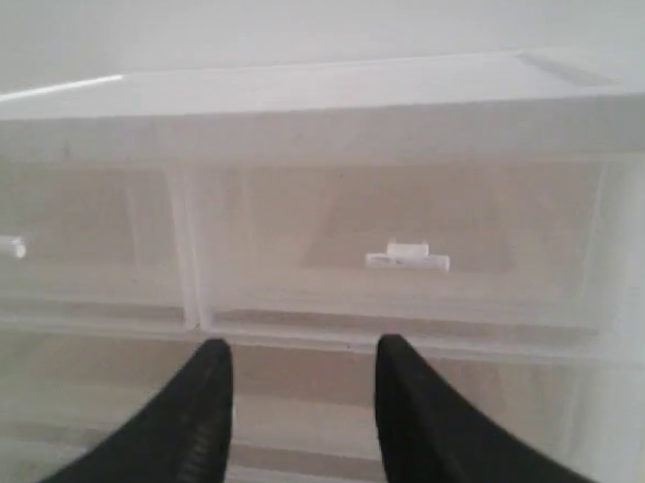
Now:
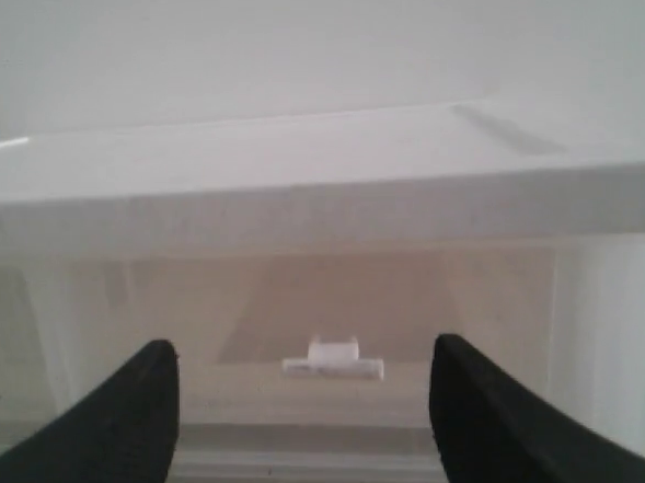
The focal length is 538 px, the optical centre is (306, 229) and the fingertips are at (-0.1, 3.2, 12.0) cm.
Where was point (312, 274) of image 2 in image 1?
[391, 187]
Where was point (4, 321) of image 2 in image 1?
[145, 217]
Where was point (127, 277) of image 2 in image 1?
[243, 183]
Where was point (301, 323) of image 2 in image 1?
[379, 228]
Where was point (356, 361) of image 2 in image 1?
[426, 257]
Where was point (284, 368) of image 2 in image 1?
[367, 260]
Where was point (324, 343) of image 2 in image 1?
[399, 244]
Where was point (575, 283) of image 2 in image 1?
[615, 194]
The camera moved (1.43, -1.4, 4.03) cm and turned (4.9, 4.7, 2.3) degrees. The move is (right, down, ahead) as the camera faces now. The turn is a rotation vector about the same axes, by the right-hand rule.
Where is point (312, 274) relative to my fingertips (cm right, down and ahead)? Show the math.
Same point in image 1: (391, 187)
Lens distortion: small
Without the rotation = (391, 187) rotated by (-4.9, -4.7, -2.3) degrees = (345, 231)
Disparity in y = 231 - 274 = -43 px
Pixels from centre = 231 - 229 = 2 px
Depth = (focal length * move down - pixels from centre * move ahead) / disparity = (538 * (-1.4) - 2 * 4.03) / (-43) = (-753.2 - 8.06) / (-43) = -761.26 / (-43) = 17.7 cm
Right of the camera = (x - centre x) * depth / focal length = (312 - 306) * 17.7 / 538 = 0.2 cm
Down from the camera = (y - centre y) * depth / focal length = (274 - 229) * 17.7 / 538 = 1.5 cm
From the fingertips = (right, down, depth) - fingertips = (0.2, 1.5, 17.7) - (-0.1, 3.2, 12.0) = (0.3, -1.7, 5.7) cm
Would closing now pinch that exact spot? no
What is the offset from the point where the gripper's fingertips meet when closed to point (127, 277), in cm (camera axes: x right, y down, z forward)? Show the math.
Same point in image 1: (243, 183)
Lens distortion: small
Without the rotation = (243, 183) rotated by (-4.9, -4.7, -2.3) degrees = (197, 232)
Disparity in x = 197 - 127 = 70 px
Pixels from centre = 197 - 306 = -109 px
Depth = (focal length * move right - pixels from centre * move ahead) / disparity = (538 * 1.43 - (-109) * 4.03) / 70 = (769.34 - (-439.27)) / 70 = 1208.61 / 70 = 17.3 cm
Right of the camera = (x - centre x) * depth / focal length = (127 - 306) * 17.3 / 538 = -5.8 cm
Down from the camera = (y - centre y) * depth / focal length = (277 - 229) * 17.3 / 538 = 1.5 cm
From the fingertips = (right, down, depth) - fingertips = (-5.8, 1.5, 17.3) - (-0.1, 3.2, 12.0) = (-5.7, -1.7, 5.3) cm
Would closing now pinch that exact spot? no
